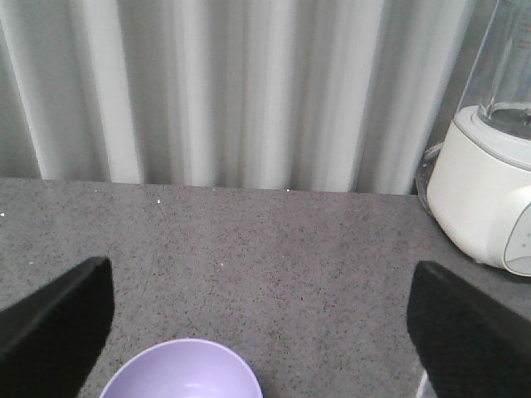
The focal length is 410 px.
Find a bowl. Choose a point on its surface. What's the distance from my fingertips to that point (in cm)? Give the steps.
Where the fingertips would meet: pixel (265, 288), depth ~ 12.0 cm
Bowl: pixel (179, 368), depth ~ 38.7 cm
Forward = object depth - fingertip depth = 38.7 - 12.0 = 26.7 cm
Right of the fingertips ~ -8.0 cm
Down from the fingertips ~ 14.0 cm
Distance = sqrt(forward**2 + right**2 + down**2) = sqrt(26.7**2 + (-8.0)**2 + 14.0**2) = 31.2 cm
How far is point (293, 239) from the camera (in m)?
0.610
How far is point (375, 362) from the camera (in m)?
0.444
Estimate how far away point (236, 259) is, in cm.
56.7
